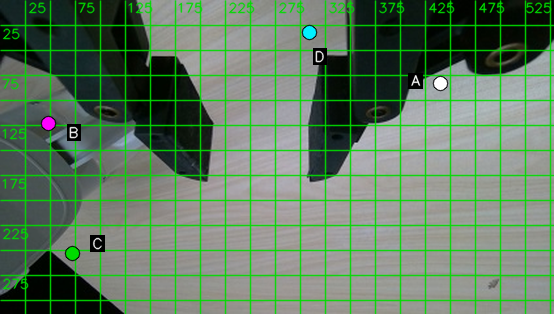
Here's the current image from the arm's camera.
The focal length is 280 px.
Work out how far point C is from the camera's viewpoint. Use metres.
about 0.509 m

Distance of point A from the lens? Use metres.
about 0.169 m

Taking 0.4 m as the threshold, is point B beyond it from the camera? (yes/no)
no

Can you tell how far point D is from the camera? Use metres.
about 0.175 m

